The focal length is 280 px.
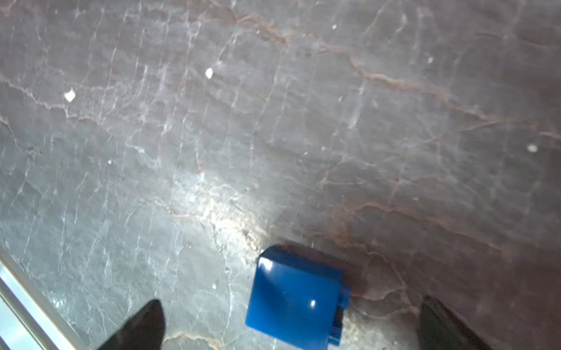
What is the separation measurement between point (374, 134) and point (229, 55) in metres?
0.086

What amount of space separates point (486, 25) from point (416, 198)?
3.00 inches

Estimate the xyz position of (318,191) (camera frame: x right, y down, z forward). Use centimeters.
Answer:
(1.9, 0.7, 13.7)

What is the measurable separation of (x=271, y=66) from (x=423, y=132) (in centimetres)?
8.0

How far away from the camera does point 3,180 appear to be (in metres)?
0.200

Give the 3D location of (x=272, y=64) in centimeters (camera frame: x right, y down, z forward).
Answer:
(-0.4, -5.4, 14.2)

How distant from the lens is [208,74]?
0.500ft

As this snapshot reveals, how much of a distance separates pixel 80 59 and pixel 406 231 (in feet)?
0.705

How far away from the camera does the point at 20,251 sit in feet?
0.642

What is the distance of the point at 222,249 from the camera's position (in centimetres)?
15.2

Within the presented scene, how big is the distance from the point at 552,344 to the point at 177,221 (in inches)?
6.99

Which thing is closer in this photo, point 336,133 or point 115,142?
point 336,133

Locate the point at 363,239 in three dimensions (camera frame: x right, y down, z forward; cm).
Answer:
(3.9, 2.8, 13.1)

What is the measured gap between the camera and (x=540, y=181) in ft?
0.362

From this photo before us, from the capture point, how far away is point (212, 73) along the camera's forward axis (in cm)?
15.2

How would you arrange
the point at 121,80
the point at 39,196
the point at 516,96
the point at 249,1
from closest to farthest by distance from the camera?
the point at 516,96 → the point at 249,1 → the point at 121,80 → the point at 39,196

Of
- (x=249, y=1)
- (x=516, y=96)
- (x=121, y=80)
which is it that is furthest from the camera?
(x=121, y=80)

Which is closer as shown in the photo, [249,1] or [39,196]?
[249,1]

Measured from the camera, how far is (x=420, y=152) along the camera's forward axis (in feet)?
0.403

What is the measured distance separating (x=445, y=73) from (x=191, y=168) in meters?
0.134

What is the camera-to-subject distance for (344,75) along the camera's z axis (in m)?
0.131

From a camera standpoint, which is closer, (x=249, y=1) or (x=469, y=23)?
(x=469, y=23)

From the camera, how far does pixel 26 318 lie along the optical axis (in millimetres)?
195
